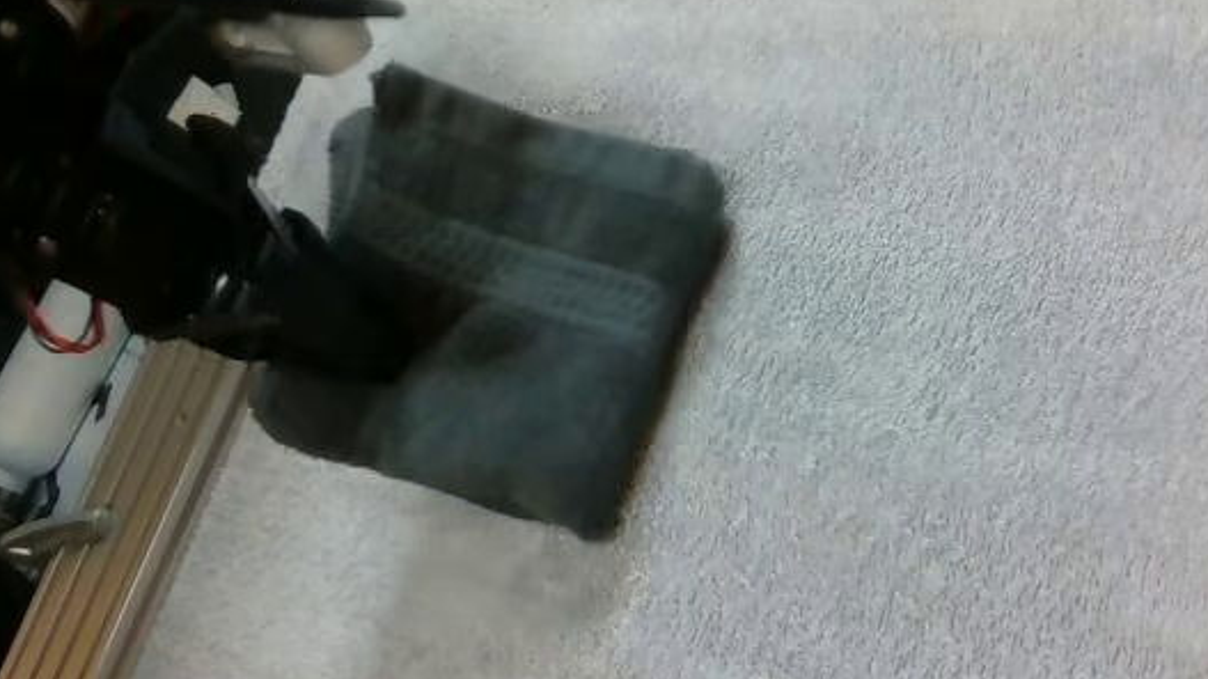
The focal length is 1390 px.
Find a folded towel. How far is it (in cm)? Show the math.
Position in the image: (514, 333)
Edge pixels: (437, 489), (549, 120)
Size in the image = √((549 - 437)² + (489 - 120)²) = 386 px
Actual size ≈ 15.6 cm
Depth = focal length × actual size / size in the image = 1390 × 15.6 / 386 = 56.2 cm
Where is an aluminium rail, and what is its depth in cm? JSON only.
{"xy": [92, 581], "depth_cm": 65.2}
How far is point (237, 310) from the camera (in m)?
0.460
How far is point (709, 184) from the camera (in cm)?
53.0
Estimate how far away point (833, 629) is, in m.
0.447
